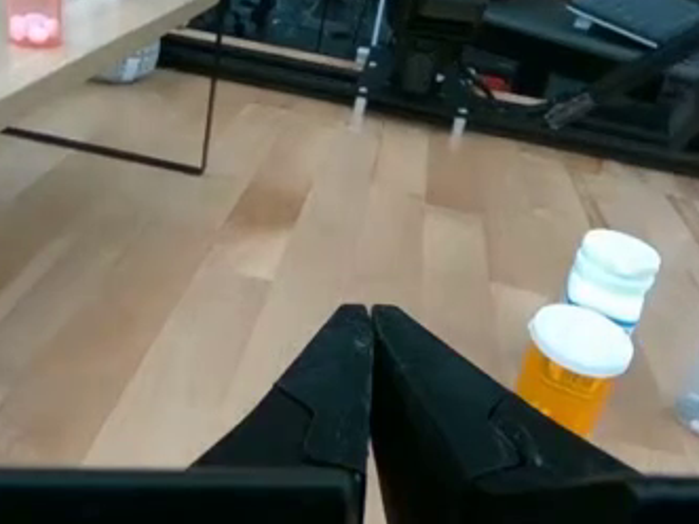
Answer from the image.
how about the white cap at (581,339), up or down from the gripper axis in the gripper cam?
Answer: down
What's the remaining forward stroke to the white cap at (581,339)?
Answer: around 0.185 m
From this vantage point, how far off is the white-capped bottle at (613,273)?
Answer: around 0.336 m
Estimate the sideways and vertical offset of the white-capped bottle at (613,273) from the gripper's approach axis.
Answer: 0.140 m right, 0.084 m down
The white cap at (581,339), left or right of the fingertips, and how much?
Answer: 0.117 m right
